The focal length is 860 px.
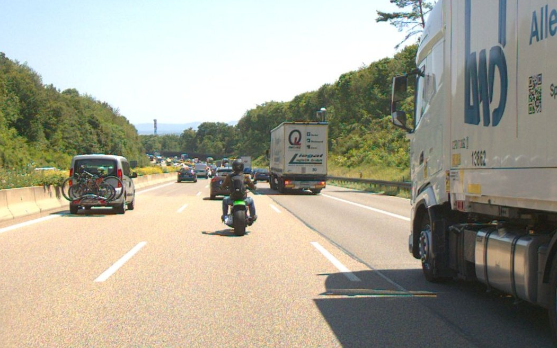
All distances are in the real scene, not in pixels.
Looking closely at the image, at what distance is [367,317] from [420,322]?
54 centimetres

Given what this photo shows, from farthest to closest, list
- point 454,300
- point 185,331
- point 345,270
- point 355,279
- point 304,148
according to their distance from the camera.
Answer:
1. point 304,148
2. point 345,270
3. point 355,279
4. point 454,300
5. point 185,331

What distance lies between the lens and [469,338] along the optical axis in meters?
7.60

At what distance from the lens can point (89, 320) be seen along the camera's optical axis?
8224 mm

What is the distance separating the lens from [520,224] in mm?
9678

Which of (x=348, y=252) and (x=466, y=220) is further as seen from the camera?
(x=348, y=252)

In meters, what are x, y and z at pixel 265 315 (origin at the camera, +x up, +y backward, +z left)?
(-1.36, -8.60, 0.13)

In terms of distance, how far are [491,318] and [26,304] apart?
4.85m

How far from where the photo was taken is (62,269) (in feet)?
40.1

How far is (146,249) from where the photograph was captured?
600 inches

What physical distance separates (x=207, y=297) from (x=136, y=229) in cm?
1076

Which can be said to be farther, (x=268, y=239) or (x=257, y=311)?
(x=268, y=239)

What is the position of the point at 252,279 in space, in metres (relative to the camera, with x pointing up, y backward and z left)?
(-1.34, -11.38, 0.35)

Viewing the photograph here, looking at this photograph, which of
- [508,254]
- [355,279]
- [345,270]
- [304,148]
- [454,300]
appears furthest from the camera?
[304,148]

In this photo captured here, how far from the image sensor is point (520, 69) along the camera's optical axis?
798cm

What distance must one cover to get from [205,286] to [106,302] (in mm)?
1612

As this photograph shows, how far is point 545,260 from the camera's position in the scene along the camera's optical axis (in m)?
7.52

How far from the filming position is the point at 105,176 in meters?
25.9

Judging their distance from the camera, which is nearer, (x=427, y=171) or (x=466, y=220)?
(x=466, y=220)

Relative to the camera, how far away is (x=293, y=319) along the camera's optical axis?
27.6 feet

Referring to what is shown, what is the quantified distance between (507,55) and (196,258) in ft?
23.4

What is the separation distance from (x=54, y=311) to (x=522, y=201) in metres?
4.78

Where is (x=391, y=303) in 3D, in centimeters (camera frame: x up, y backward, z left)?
(-137, -953, -125)
